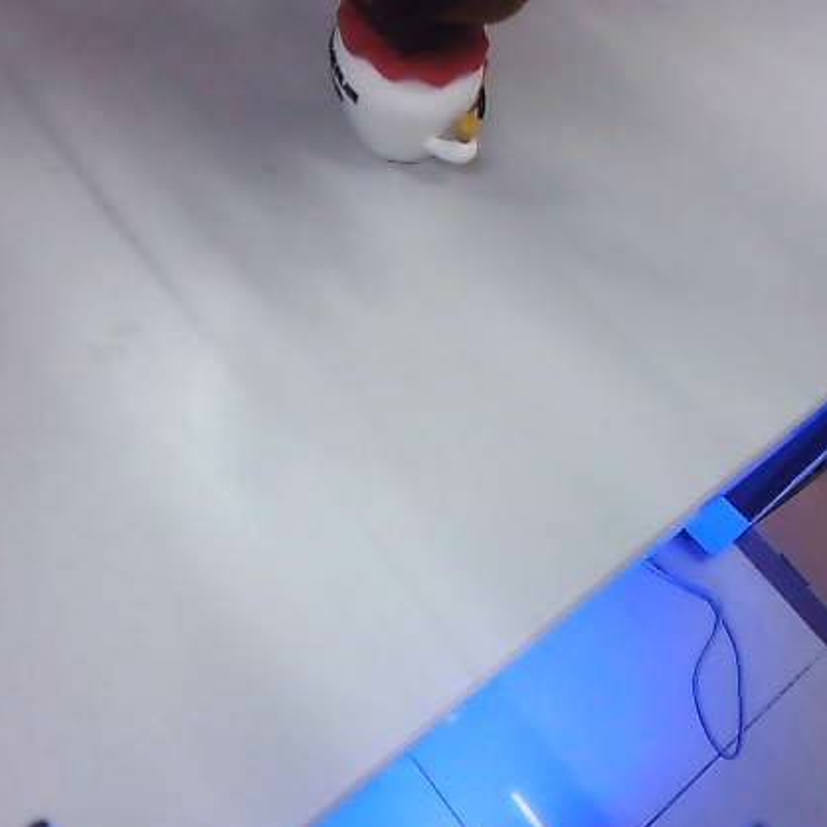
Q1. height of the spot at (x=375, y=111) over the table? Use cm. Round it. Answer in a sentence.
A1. Its height is 3 cm.

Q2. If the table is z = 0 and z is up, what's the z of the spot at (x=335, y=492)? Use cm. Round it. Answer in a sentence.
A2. Its height is 0 cm.

